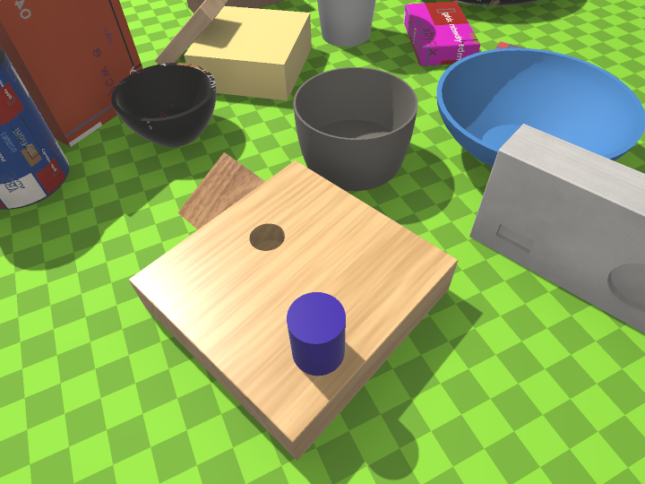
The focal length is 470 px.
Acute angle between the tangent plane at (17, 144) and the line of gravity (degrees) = 0
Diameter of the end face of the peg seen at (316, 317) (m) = 0.029
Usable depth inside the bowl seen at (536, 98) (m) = 0.048
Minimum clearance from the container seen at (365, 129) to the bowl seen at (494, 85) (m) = 0.018
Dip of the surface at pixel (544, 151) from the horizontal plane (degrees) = 0
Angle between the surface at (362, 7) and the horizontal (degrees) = 84
